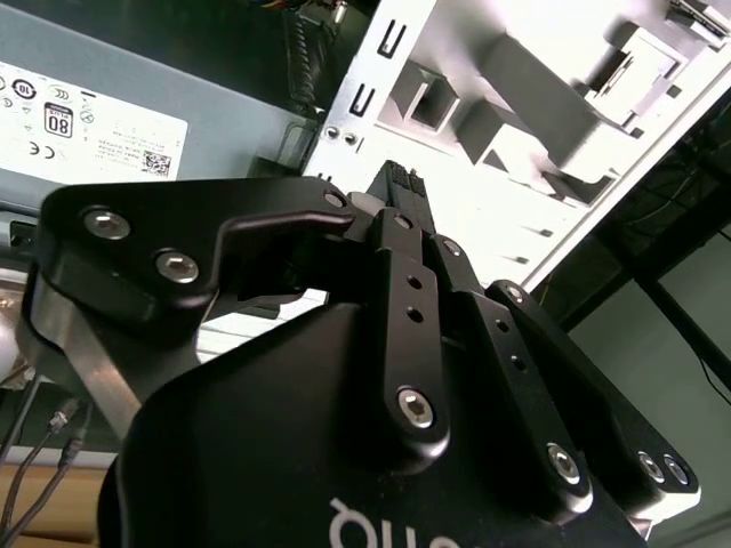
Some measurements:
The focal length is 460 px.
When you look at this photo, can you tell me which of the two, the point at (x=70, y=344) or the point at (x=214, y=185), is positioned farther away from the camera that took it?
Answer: the point at (x=214, y=185)
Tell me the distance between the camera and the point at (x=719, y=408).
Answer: ~55.8 in
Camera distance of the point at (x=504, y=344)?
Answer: ~3.8 in
